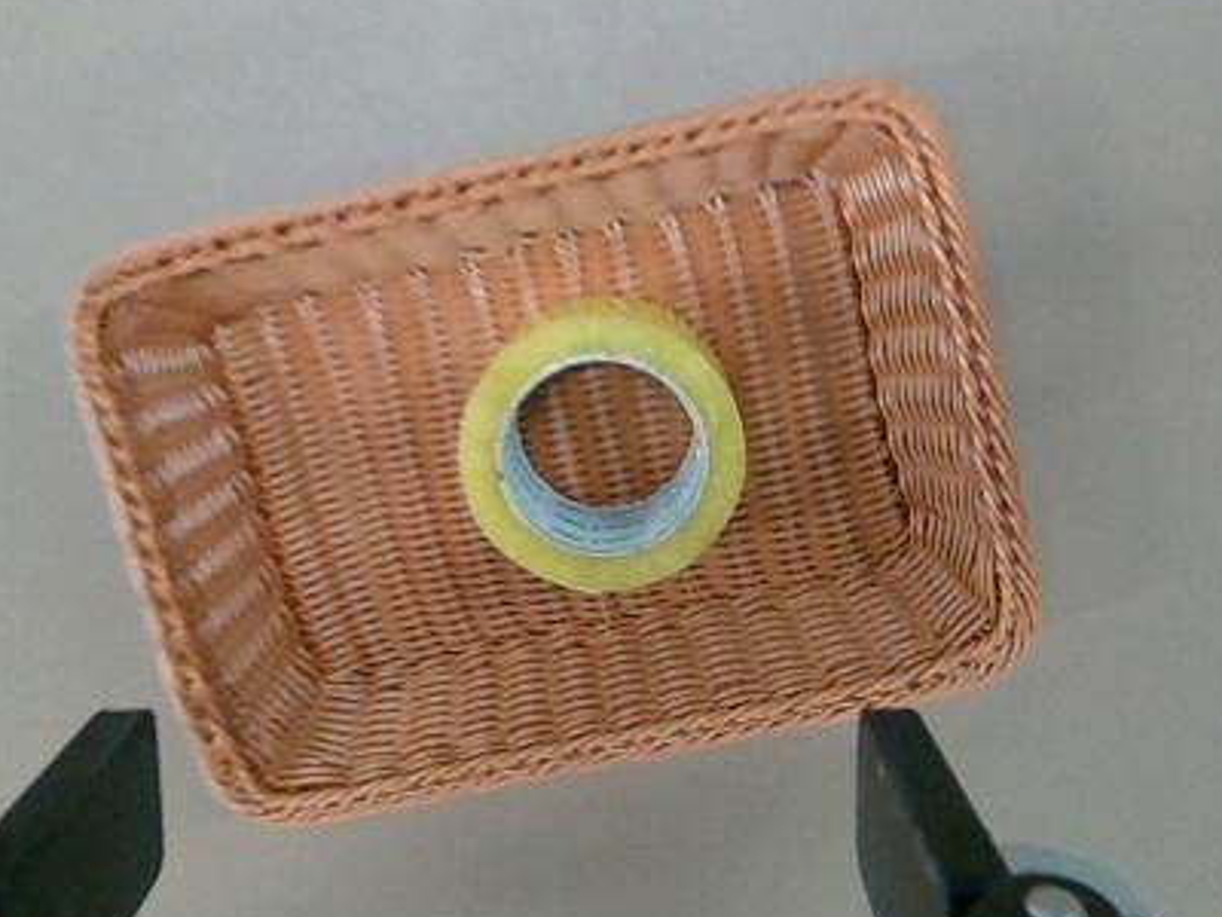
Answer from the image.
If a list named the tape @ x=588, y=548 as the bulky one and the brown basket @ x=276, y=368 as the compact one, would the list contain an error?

yes

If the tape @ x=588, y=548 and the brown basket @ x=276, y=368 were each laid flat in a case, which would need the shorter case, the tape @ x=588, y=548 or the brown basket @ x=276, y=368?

the tape

